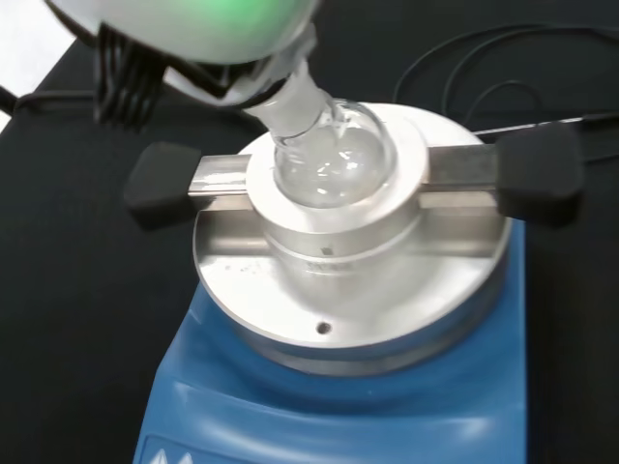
Compared with point (165, 426), point (24, 322) is farther from the lens by 122 mm.
Looking through the camera, point (4, 276) is about 403 mm away.
Of point (113, 346) and point (6, 255), the one farther from the camera is point (6, 255).
The Euclidean distance from point (4, 276) to point (3, 14) measures 389 mm.
Of point (3, 14) and point (321, 212), the one in front from the camera's view is point (321, 212).
